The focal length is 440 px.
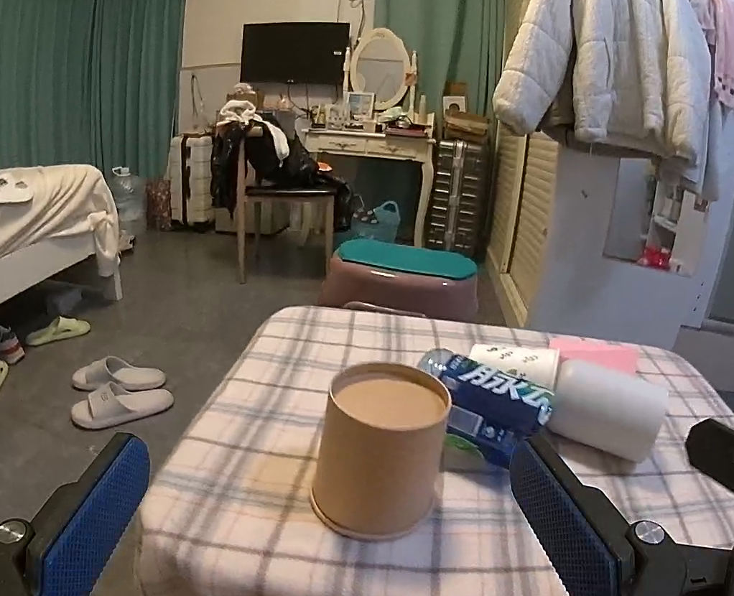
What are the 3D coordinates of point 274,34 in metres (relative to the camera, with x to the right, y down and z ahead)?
(-0.581, -1.780, 2.553)

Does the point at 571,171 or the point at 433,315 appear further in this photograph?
the point at 571,171

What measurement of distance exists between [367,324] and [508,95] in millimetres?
757

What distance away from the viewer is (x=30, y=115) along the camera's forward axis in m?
2.360

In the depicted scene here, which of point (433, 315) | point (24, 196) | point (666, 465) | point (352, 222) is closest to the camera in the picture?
point (666, 465)

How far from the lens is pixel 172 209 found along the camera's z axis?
276.8 cm

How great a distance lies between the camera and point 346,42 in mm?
2520

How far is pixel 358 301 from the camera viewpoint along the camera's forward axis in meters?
0.912

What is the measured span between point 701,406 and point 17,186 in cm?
178.8

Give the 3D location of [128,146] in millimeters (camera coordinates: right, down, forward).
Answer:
(-1901, -1254, 3053)

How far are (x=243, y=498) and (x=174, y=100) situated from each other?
3.375m

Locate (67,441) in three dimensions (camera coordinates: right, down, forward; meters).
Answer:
(-0.760, 0.366, 0.900)

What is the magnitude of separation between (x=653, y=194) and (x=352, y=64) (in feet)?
7.055

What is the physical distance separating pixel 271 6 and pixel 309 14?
0.285m

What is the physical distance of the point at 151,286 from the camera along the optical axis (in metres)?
1.907

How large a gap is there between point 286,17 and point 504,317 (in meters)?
2.377

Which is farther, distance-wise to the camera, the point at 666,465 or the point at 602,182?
the point at 602,182

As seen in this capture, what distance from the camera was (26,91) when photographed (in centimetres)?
224.2

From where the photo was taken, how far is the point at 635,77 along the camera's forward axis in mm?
935

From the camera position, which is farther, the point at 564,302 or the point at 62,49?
the point at 62,49

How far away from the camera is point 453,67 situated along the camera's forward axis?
2.519m

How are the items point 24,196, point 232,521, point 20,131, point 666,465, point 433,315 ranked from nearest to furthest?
point 232,521
point 666,465
point 433,315
point 24,196
point 20,131

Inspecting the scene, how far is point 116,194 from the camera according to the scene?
2.515 metres
